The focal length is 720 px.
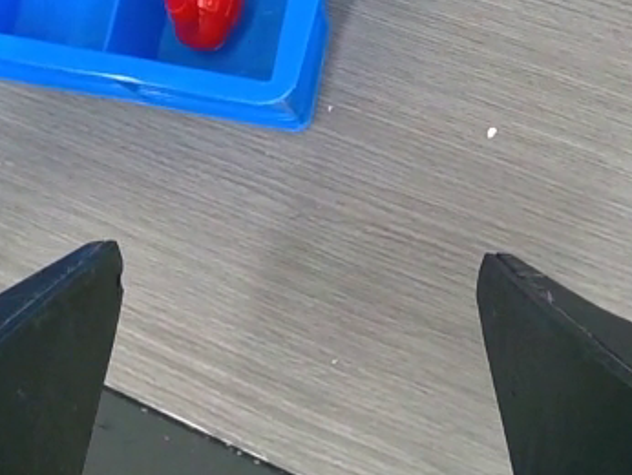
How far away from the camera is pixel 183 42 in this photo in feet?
1.081

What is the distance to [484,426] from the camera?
343 mm

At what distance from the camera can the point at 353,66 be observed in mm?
355

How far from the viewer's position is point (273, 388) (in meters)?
0.355

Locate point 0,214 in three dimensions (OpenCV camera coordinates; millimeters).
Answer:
(-167, -12, 375)

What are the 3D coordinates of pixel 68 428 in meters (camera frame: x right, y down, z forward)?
(-0.042, 0.032, 0.122)

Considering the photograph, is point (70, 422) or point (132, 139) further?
point (132, 139)

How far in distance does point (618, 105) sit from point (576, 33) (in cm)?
4.0

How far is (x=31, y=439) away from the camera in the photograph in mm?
107

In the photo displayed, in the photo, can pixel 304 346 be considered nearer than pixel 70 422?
No

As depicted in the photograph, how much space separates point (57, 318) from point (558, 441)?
79mm

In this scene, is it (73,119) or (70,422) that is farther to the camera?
(73,119)

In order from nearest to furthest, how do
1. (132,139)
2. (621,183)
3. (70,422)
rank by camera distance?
(70,422) < (621,183) < (132,139)

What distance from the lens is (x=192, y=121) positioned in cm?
36.5

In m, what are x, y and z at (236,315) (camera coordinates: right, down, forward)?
(-0.039, 0.038, 0.359)

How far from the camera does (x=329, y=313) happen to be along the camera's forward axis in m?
0.353

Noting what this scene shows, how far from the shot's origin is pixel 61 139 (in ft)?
1.223

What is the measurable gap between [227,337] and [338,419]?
0.220 feet

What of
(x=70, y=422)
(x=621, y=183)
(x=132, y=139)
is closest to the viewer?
(x=70, y=422)

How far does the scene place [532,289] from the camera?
0.120 metres

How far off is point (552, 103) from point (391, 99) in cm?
7.8

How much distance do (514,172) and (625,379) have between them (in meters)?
0.271

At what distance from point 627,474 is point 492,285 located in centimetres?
6.0
